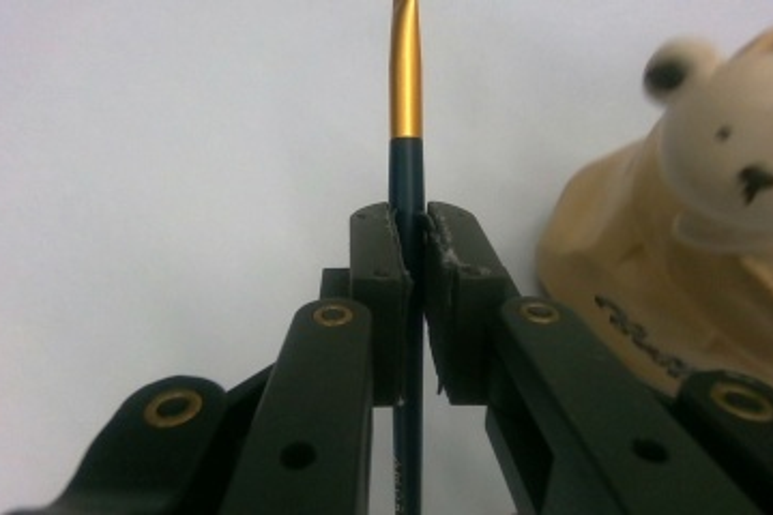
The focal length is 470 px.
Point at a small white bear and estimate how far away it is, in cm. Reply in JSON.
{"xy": [744, 138], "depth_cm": 6.5}
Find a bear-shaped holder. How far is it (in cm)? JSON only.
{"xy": [683, 247], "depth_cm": 8.9}
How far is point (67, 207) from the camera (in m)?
0.180
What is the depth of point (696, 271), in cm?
8.9
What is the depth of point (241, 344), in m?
0.160
